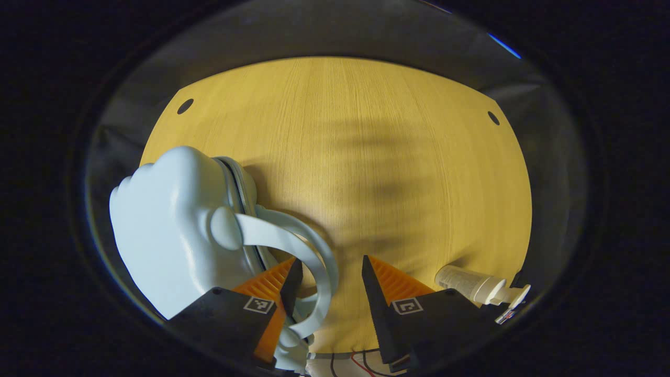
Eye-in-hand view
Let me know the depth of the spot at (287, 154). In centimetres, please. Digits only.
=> 23.5
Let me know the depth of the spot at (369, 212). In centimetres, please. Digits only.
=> 22.6
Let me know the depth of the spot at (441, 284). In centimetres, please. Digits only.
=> 17.9
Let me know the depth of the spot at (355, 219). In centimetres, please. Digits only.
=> 22.2
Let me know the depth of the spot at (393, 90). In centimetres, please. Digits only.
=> 26.9
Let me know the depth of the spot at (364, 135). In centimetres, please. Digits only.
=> 24.7
